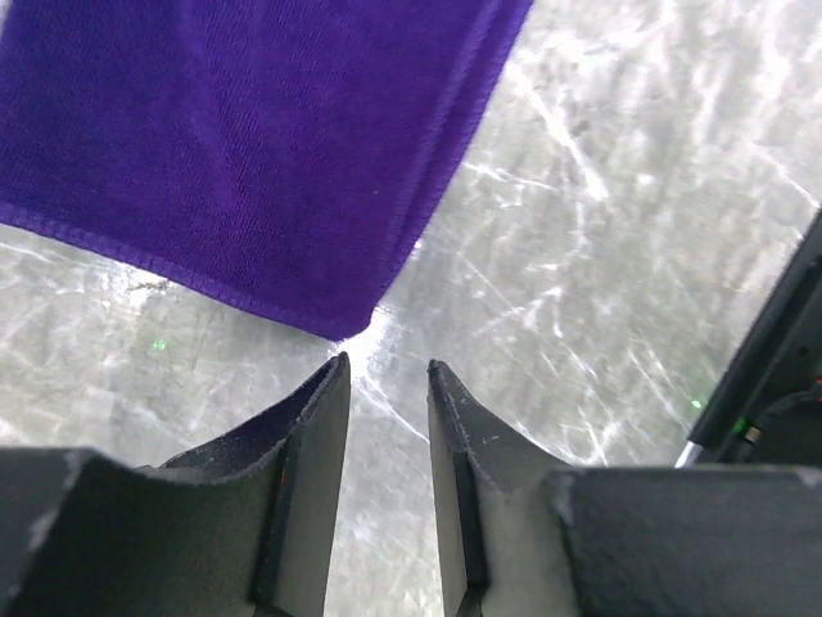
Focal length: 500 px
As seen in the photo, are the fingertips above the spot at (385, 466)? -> yes
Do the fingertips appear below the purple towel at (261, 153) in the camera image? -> yes
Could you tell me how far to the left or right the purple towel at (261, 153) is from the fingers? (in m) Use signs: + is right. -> -0.048
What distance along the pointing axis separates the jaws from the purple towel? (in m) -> 0.076
